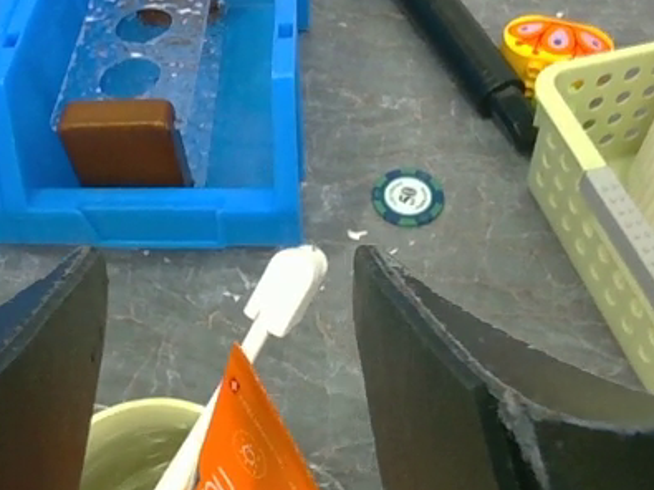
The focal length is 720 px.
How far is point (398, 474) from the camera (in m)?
0.108
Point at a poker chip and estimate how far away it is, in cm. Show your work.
Position in the image: (408, 194)
Opposite edges: (373, 197), (444, 197)
Size in pixels = 444 - 373 = 71 px
True size: about 4.0 cm
Distance = focal length * true size / size in pixels = 720 * 4.0 / 71 = 40.6 cm
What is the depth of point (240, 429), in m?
0.194
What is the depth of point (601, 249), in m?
0.332
